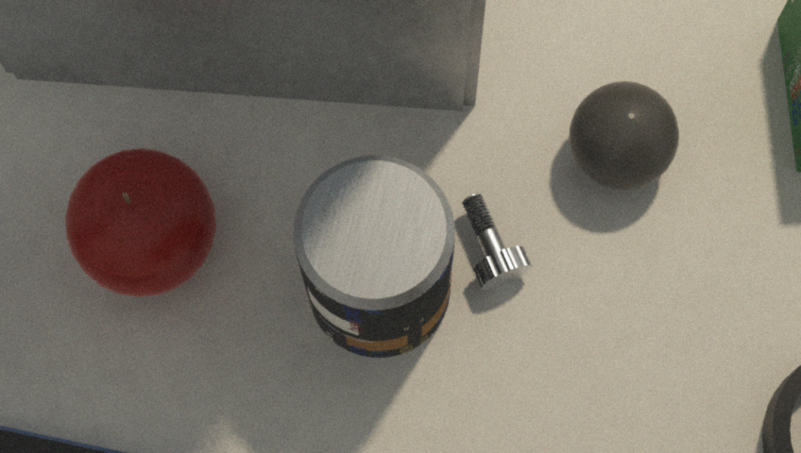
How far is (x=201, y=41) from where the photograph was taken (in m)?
0.752

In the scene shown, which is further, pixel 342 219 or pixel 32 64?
pixel 32 64

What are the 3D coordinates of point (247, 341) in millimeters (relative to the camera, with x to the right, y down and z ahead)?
(-79, 60, 777)

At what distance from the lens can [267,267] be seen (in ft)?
2.588

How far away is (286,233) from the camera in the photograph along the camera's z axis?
0.794 m

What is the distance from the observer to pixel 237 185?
80.3 cm

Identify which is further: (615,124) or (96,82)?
(96,82)

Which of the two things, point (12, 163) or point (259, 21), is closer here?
point (259, 21)

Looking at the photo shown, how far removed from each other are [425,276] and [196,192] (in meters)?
0.140

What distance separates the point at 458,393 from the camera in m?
0.768

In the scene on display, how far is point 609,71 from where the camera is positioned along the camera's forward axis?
820 millimetres

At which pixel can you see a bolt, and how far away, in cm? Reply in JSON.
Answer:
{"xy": [494, 248], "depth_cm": 77.0}

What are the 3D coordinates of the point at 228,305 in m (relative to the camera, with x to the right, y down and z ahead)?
(-0.090, 0.041, 0.783)

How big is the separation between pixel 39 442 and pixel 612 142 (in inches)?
12.84

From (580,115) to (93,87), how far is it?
0.875 feet

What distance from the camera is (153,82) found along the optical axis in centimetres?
81.1

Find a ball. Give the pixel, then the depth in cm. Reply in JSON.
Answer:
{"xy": [623, 135], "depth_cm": 75.0}

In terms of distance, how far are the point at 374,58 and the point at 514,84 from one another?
0.099m

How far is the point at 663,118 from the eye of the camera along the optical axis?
757 millimetres
